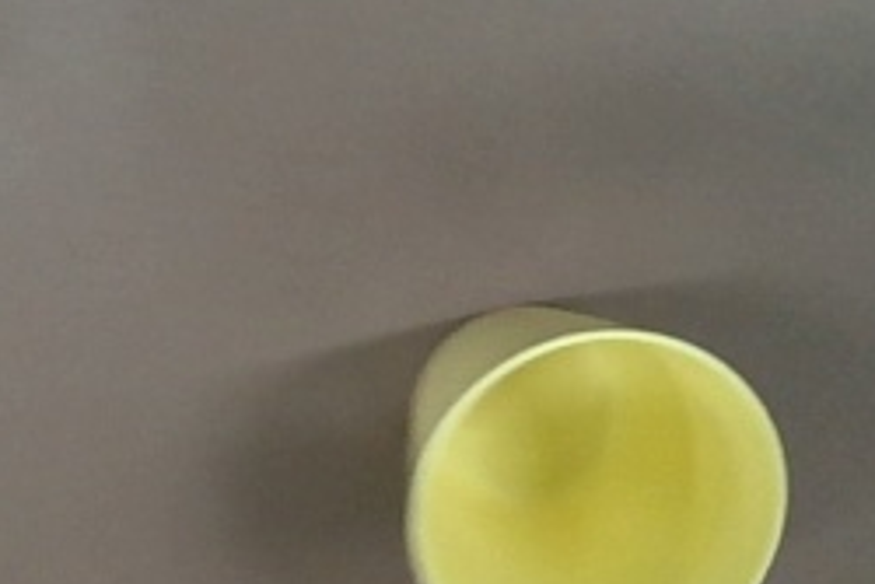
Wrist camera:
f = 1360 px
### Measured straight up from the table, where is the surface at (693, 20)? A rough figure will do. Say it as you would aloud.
Zero centimetres.

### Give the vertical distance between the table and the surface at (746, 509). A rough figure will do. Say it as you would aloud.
Seven centimetres.

